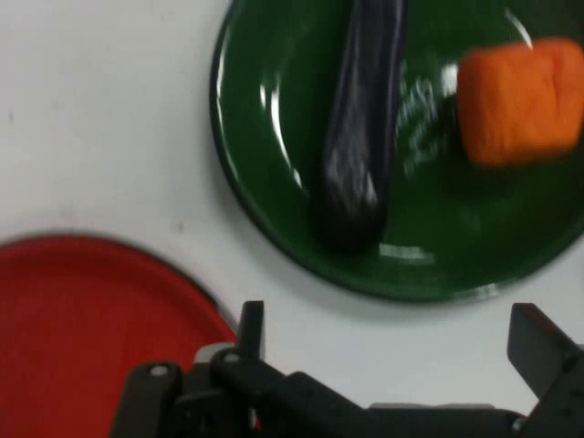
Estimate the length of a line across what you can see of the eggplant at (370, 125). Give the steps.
Physical size ≈ 3.4 cm
Edge pixels: (328, 121), (395, 128)
Size in pixels = √((395 − 328)² + (128 − 121)²) = 67 px
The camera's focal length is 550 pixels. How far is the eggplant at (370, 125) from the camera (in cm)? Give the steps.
Distance from the camera = focal length × physical size / size in pixels = 550 × 3.4 / 67 = 27.9 cm
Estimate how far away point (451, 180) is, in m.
0.30
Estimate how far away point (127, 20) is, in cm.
32.1
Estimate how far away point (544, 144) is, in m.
0.26
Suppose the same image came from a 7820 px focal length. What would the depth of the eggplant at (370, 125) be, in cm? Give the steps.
Distance from the camera = focal length × physical size / size in pixels = 7820 × 3.4 / 67 = 396.8 cm
